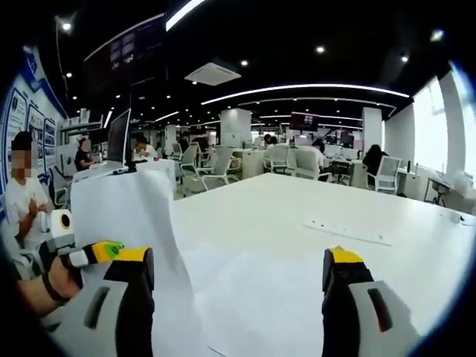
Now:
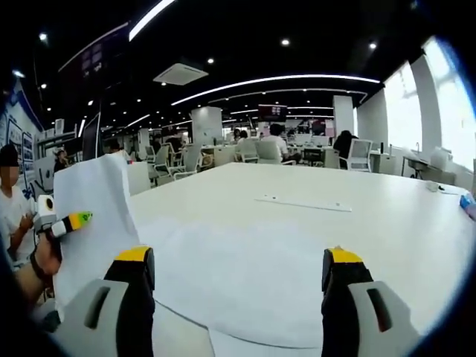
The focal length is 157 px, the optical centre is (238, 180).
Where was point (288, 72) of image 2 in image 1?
[320, 80]
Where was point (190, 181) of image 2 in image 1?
[227, 192]
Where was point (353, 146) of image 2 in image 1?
[383, 163]
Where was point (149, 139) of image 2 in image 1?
[176, 136]
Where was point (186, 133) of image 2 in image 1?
[214, 133]
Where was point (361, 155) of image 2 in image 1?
[389, 172]
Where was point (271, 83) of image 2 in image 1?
[302, 90]
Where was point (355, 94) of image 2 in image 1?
[384, 107]
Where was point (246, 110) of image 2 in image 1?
[276, 115]
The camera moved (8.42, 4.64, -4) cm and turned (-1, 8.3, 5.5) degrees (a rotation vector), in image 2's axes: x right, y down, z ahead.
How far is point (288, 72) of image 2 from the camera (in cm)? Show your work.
Same point in image 1: (320, 80)
Lens distortion: too large to triangulate
Depth ≈ 319.7 cm
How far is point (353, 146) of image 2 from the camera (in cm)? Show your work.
Same point in image 1: (383, 163)
Lens distortion: too large to triangulate
Depth ≈ 184.0 cm
